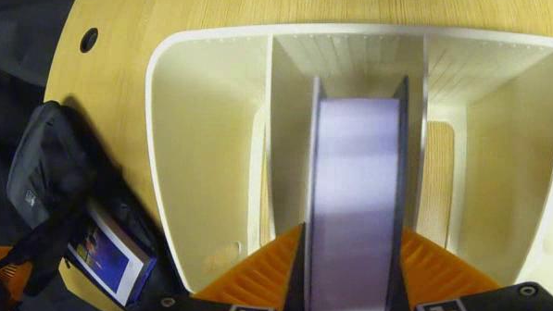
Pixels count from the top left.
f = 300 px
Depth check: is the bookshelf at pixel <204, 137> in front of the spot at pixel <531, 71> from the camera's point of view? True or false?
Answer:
false
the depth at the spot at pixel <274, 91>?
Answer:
0.165 metres
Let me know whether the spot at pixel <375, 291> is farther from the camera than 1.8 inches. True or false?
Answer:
true
